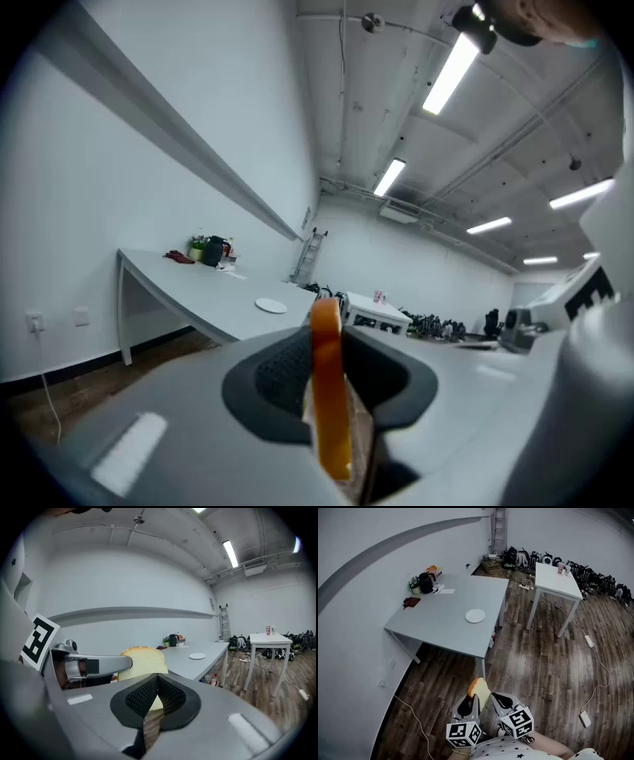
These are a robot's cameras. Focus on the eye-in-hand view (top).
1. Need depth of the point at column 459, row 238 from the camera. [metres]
3.445
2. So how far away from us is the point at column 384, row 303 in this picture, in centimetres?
168.2
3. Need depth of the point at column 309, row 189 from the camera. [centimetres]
303.8
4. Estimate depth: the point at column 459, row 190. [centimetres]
247.5
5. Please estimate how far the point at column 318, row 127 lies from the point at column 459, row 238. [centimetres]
450.6
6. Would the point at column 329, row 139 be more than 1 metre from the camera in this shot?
yes
